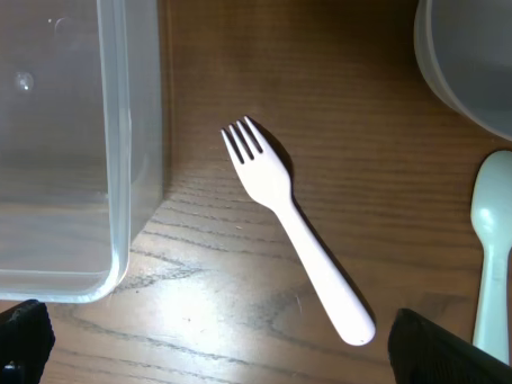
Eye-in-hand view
Operator: What is the current distance between the fingertips and the pale green spoon @ [500, 241]? Reply in plain English.
Robot: The pale green spoon @ [500, 241] lies roughly 19.5cm from the fingertips.
Operator: how far till the fingertips are even with the white fork @ [297, 241]
Reply in plain English.
Robot: In the pointing direction, the distance still to close between the jaws and the white fork @ [297, 241] is 12.2cm.
Operator: Q: lateral offset of the white fork @ [297, 241] from the end effector's fingertips. Reply in plain English.
Robot: The horizontal offset in the image from the tool tip to the white fork @ [297, 241] is 5.0cm to the right.
